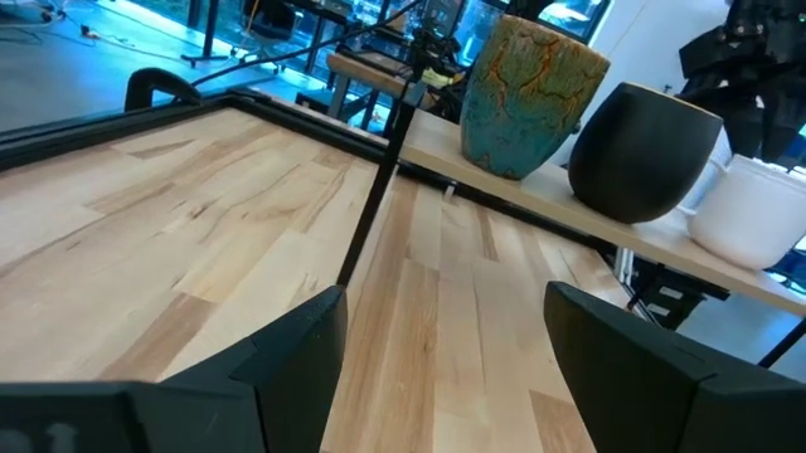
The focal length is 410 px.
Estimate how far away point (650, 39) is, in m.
3.241
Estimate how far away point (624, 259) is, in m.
0.708
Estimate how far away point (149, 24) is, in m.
4.246
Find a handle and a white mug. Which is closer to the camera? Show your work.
Handle: at (693, 213), depth ≈ 39.8 cm
White mug: at (748, 219), depth ≈ 35.9 cm
Comparison: 35.9 < 39.8
Closer: white mug
